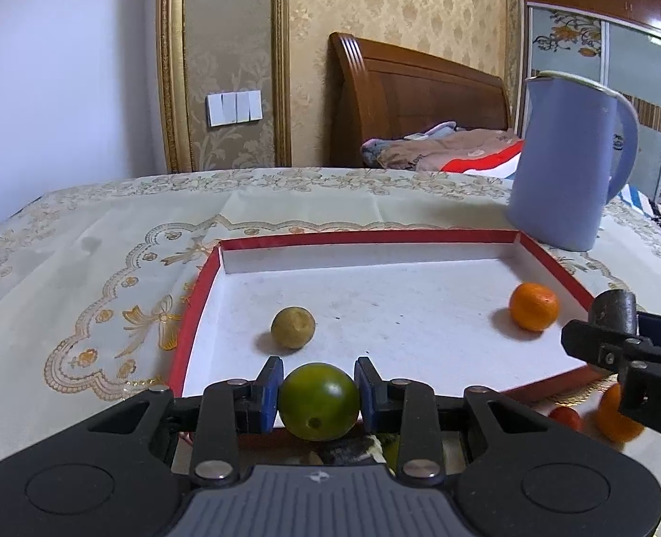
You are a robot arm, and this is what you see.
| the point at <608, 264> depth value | 374 mm |
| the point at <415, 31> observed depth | 1383 mm |
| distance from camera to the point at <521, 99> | 2625 mm |
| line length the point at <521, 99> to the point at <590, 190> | 3020 mm |
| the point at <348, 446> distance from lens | 149 mm |
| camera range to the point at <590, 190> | 372 mm |
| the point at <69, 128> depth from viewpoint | 658 mm |
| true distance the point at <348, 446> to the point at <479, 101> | 2223 mm |
